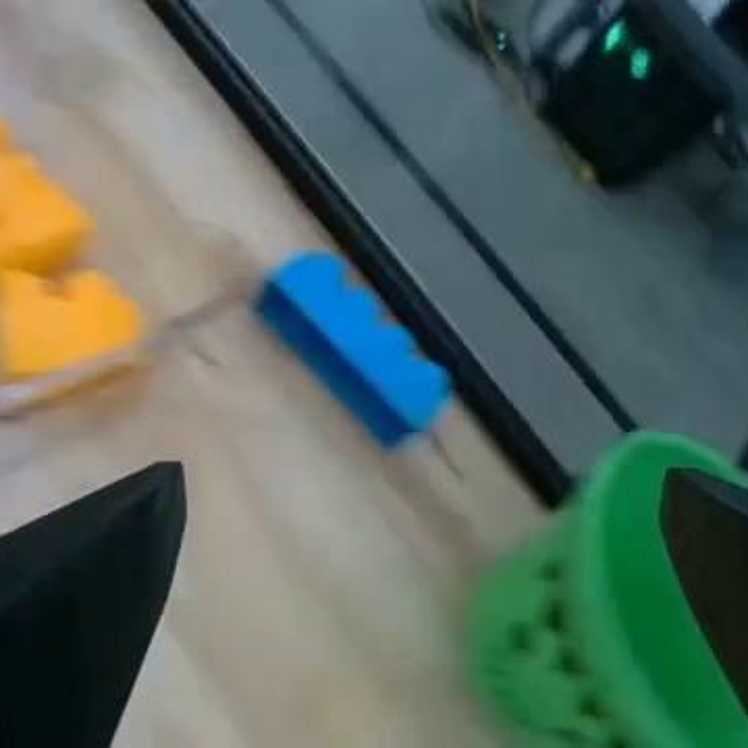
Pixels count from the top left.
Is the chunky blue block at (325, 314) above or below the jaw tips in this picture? above
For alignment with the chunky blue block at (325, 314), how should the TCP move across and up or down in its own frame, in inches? 1.4 in to the left, 2.1 in down
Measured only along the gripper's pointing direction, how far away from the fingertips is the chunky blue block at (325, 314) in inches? 11.7 in
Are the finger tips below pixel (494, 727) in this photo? no
